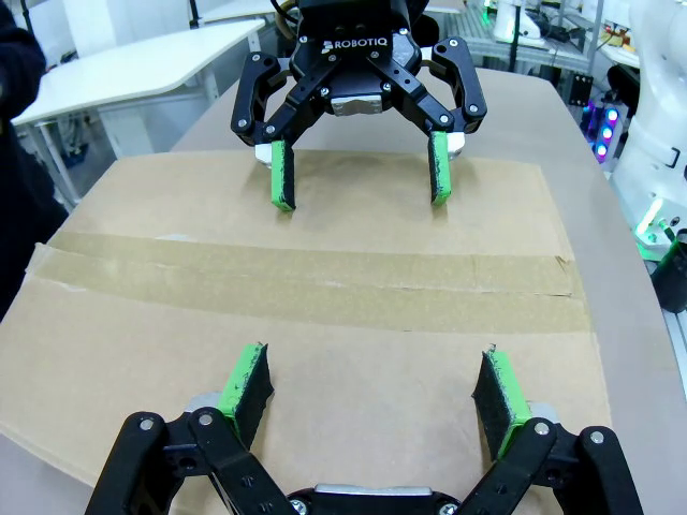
Range to the spot at pixel column 469, row 344? about 0.164 meters
What is the depth value of the spot at pixel column 206, row 437? about 0.089 meters
what depth is the spot at pixel column 273, row 264 at about 0.207 meters
Which is closest to the camera between the spot at pixel column 112, row 237 and the spot at pixel column 237, row 430? the spot at pixel column 237, row 430
